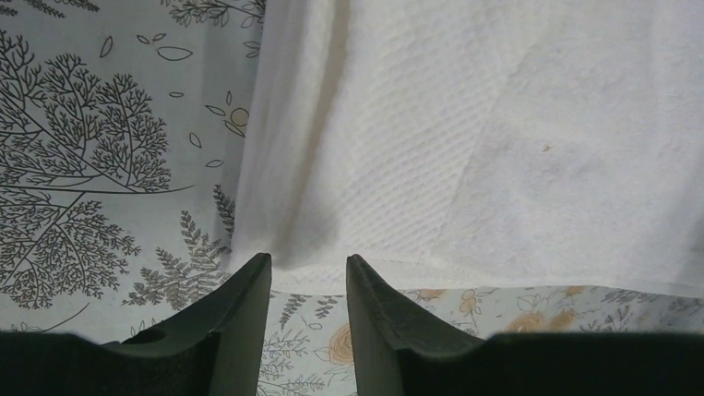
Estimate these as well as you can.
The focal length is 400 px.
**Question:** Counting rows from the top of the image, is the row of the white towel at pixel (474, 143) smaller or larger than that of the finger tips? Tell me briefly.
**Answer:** The row number is smaller for the white towel at pixel (474, 143).

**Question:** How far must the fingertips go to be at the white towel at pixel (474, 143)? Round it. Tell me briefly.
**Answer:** The separation between the fingertips and the white towel at pixel (474, 143) measures 8 centimeters.

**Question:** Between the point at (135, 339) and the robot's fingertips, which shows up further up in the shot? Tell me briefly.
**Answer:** The robot's fingertips are further up in the shot.

